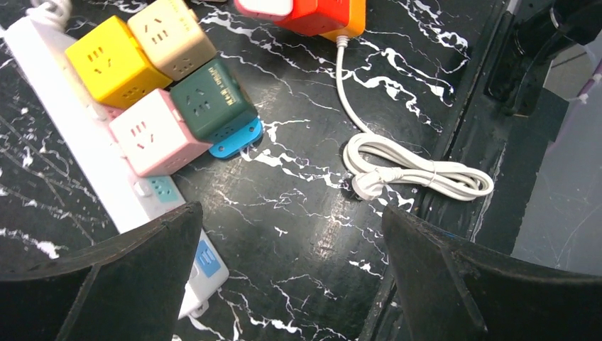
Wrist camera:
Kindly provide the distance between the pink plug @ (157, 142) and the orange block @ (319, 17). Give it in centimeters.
Roughly 18.8 cm
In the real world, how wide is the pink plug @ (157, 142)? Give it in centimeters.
Roughly 6.2 cm
